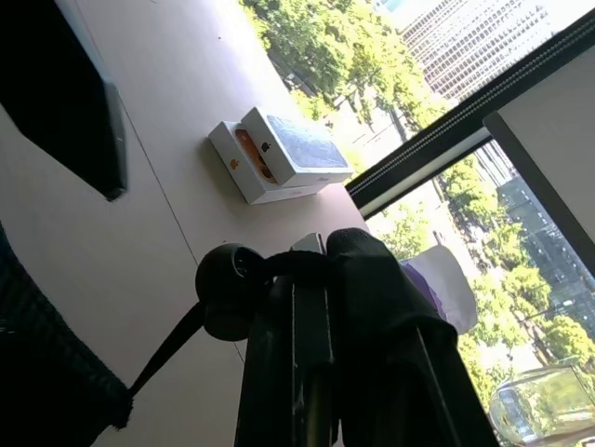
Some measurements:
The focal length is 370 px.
Measured from the camera, the point at [296, 107] sits behind the point at [197, 55] by 225 mm.
The point at [495, 393] has a depth from the camera of 393 mm.
The range offset of the point at [456, 271] beyond the point at [187, 118] is 88 mm.
In this image, the depth of the point at [92, 70] is roughly 80 mm.
The straight-line distance between the point at [187, 118] and the round toggle at [229, 290] is 357 mm.
Checking the round toggle at [229, 290] against the point at [214, 169], the farther from the camera turns out to be the point at [214, 169].
